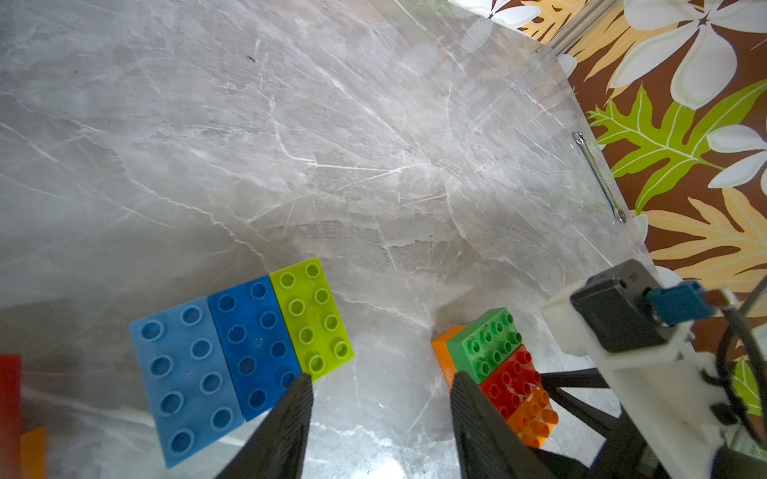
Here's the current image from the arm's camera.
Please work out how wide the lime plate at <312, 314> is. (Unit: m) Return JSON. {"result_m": 0.031}
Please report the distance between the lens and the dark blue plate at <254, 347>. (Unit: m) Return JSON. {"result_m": 0.143}
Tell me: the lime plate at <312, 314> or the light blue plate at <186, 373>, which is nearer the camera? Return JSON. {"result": "light blue plate"}
